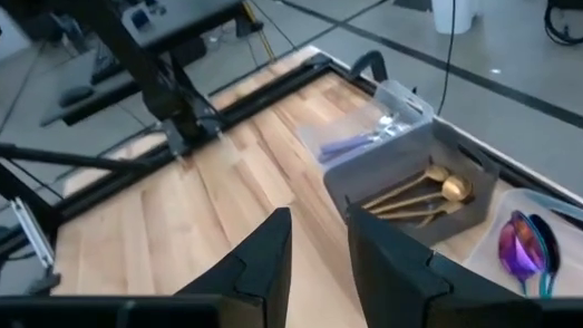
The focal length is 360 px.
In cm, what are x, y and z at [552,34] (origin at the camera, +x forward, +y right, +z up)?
(205.8, 150.4, 74.9)

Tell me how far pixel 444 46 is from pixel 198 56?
2306 mm

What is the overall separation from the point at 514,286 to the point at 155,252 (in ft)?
1.79

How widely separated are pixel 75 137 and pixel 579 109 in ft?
11.46

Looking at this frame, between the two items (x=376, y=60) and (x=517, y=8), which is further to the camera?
(x=517, y=8)

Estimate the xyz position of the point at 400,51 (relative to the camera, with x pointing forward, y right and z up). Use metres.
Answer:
(2.488, 0.756, 0.776)

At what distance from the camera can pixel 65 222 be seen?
0.80 metres

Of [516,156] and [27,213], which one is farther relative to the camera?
[516,156]

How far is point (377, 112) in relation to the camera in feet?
2.36

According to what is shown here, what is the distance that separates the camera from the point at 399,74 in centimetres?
228.8

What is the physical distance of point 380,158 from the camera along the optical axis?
53.4 centimetres

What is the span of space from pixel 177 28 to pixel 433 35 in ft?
6.58

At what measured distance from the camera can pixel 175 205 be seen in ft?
2.35

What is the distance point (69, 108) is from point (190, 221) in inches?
29.27

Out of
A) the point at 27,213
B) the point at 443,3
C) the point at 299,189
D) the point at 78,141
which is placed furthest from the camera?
the point at 78,141

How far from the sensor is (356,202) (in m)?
0.57

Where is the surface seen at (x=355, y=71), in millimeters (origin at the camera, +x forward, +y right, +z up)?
(810, 143, 207)

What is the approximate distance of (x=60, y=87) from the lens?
1243 mm

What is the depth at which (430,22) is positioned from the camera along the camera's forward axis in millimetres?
2647

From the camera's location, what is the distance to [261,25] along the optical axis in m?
1.51

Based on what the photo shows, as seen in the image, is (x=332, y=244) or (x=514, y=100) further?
(x=514, y=100)

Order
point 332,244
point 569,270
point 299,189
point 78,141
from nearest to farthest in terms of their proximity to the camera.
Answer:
point 569,270 < point 332,244 < point 299,189 < point 78,141

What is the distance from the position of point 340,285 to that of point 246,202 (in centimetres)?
24.4
